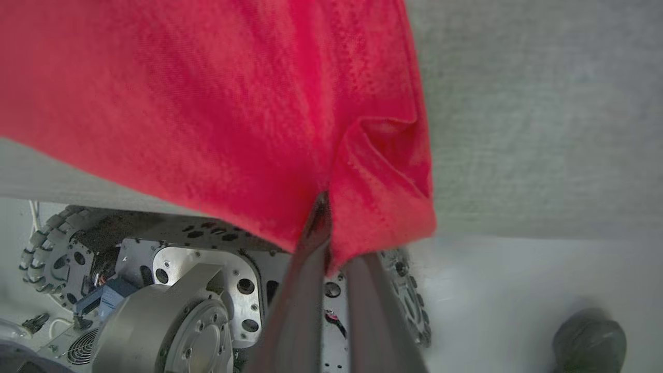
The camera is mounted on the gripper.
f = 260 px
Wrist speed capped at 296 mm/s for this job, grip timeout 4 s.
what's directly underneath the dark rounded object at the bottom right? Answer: the pale floor
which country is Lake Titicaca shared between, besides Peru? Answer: Lake Titicaca is shared between Peru and Bolivia.
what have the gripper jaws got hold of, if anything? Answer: the edge of a red cloth
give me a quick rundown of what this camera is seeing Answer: A gripper is at the edge of a flat grey-green surface, with red fabric at its tips. Below the edge there's a robot base with metal plates, a round motor-like housing and cable chain. The floor is pale, with a dark rounded object at the bottom right.
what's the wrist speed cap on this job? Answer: 296 mm/s
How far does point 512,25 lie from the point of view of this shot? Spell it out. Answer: Seven centimetres.
